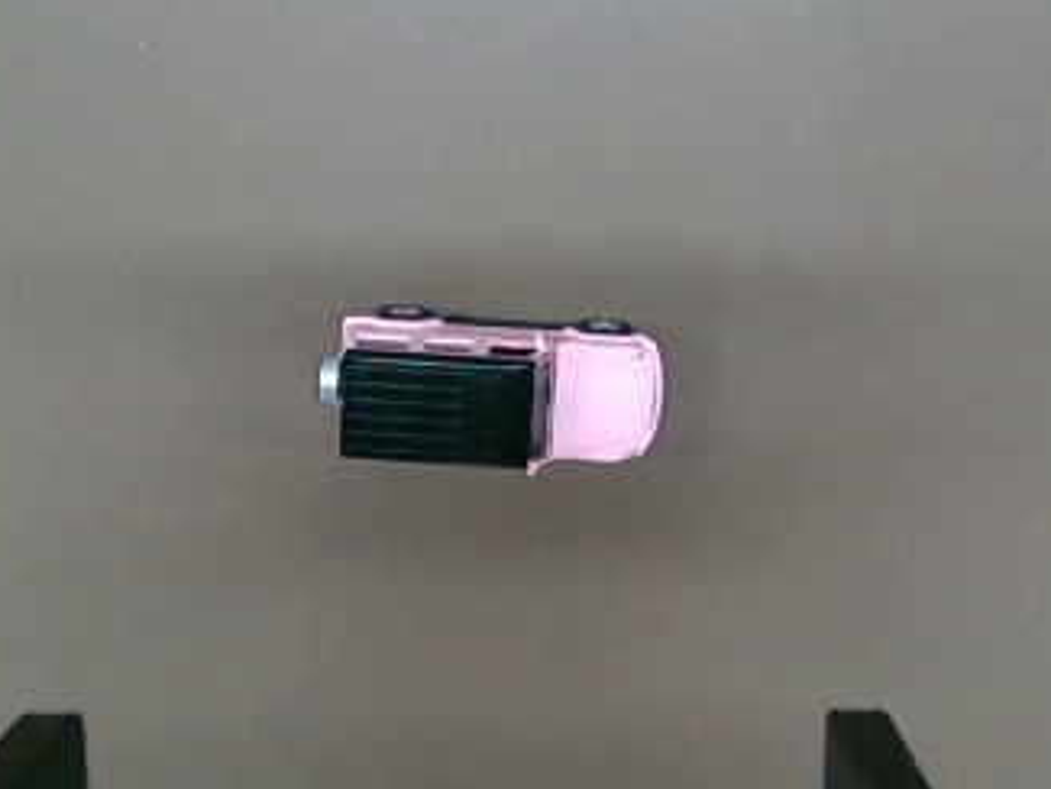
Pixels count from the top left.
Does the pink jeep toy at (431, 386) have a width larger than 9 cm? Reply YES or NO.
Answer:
NO
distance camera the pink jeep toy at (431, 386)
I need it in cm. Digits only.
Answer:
45.4
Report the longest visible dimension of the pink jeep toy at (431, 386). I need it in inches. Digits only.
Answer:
5.1
